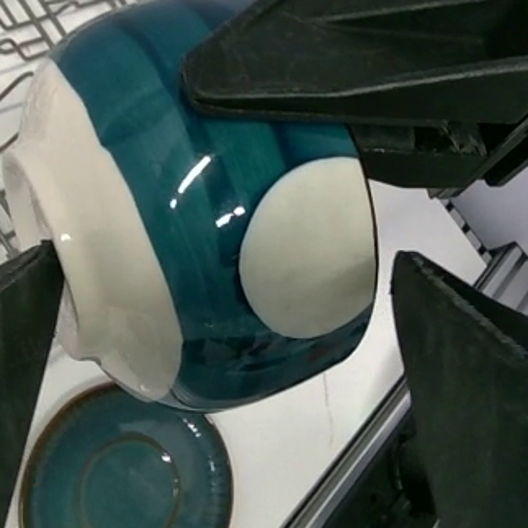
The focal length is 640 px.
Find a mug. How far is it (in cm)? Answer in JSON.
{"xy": [214, 239], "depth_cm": 12.8}
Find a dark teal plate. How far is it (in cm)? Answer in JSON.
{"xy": [128, 476], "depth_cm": 41.3}
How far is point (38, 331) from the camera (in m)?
0.134
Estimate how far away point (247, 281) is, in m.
0.132
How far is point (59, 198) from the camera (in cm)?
13.7
